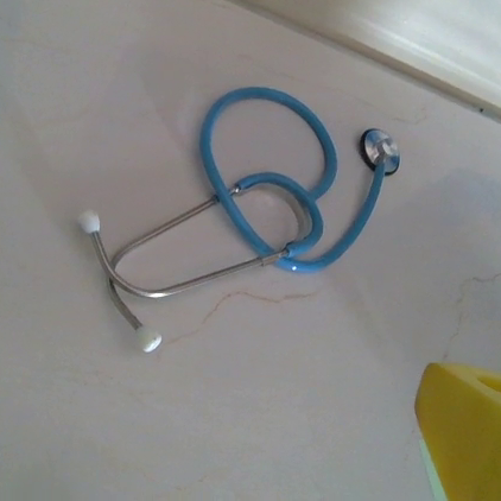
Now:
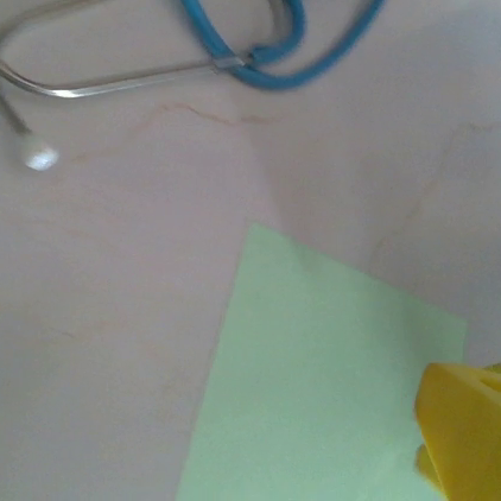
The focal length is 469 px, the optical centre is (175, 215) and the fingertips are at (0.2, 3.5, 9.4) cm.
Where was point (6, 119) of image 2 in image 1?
[125, 317]
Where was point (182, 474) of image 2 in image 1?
out of view
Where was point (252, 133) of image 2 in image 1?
[294, 306]
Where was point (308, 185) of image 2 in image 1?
[346, 344]
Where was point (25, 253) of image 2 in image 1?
[141, 419]
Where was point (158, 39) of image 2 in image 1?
[218, 248]
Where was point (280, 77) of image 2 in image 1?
[311, 261]
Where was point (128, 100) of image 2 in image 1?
[203, 293]
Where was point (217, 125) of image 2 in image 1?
[267, 303]
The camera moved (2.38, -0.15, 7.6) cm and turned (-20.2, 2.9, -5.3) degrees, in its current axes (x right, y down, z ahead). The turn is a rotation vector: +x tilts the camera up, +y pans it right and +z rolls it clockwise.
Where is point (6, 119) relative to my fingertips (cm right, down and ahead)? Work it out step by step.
In image 1: (125, 317)
Lens distortion: small
With the camera's turn undone = (125, 317) rotated by (20.2, -2.9, 5.3) degrees = (100, 144)
Shift in x = 100 - 6 = 94 px
Pixels from centre = 100 - 175 = -75 px
Depth = (focal length * move right - pixels from centre * move ahead) / shift = (469 * 2.38 - (-75) * 7.6) / 94 = (1116.22 - (-570)) / 94 = 1686.22 / 94 = 17.9 cm
Right of the camera = (x - centre x) * depth / focal length = (6 - 175) * 17.9 / 469 = -6.5 cm
Down from the camera = (y - centre y) * depth / focal length = (119 - 215) * 17.9 / 469 = -3.7 cm
From the fingertips = (right, down, depth) - fingertips = (-6.5, -3.7, 17.9) - (0.2, 3.5, 9.4) = (-6.7, -7.2, 8.5) cm
Would the fingertips close on that exact spot? no
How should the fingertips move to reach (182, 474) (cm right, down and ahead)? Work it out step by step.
In image 1: out of view, so can't triangulate
Estimated depth ≈ 20.9 cm
Right of the camera ≈ 0.3 cm
Down from the camera ≈ 11.7 cm
From the fingertips = (right, down, depth) - fingertips = (0.3, 11.7, 20.9) - (0.2, 3.5, 9.4) = (0.1, 8.2, 11.5) cm
Would the fingertips close on that exact spot? no
